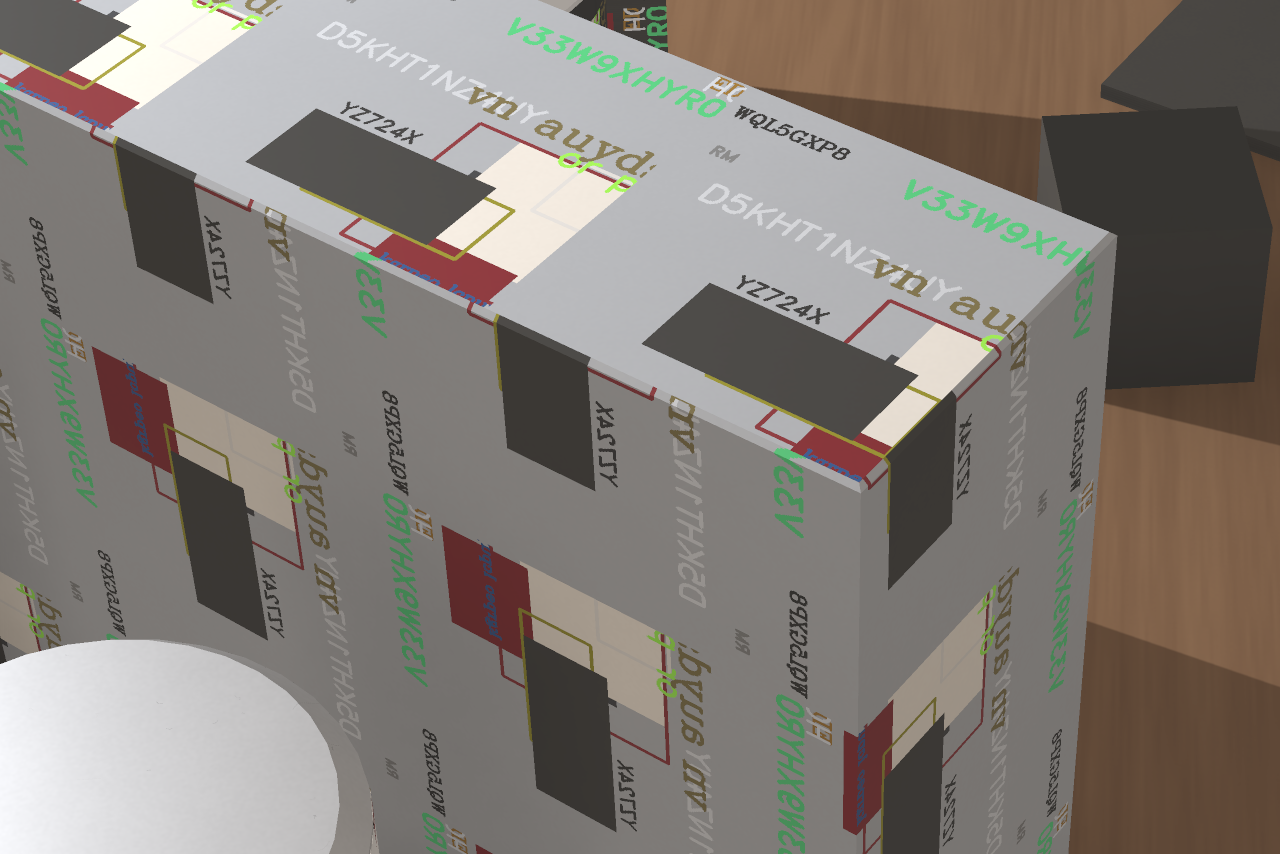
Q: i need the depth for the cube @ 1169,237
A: Around 62.1 centimetres
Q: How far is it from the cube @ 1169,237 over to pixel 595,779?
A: Around 20.1 centimetres
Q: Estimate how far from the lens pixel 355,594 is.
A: Around 48.8 centimetres
